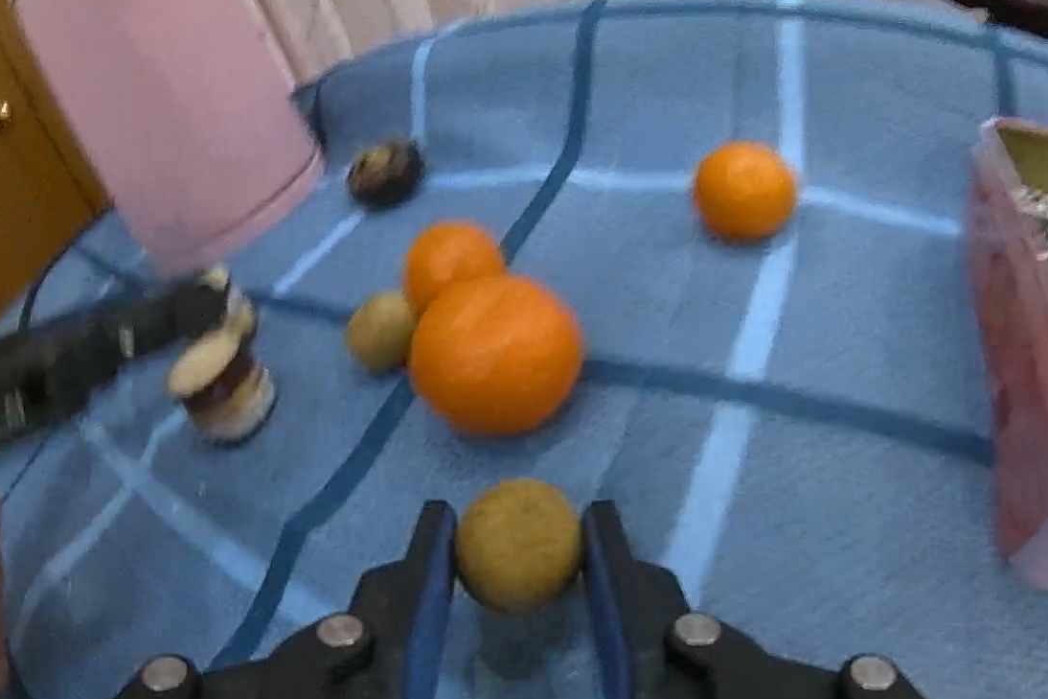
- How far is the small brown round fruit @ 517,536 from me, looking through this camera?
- The camera is 4.3 in from the small brown round fruit @ 517,536.
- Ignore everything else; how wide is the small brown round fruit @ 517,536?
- Around 1.0 in, I'd say.
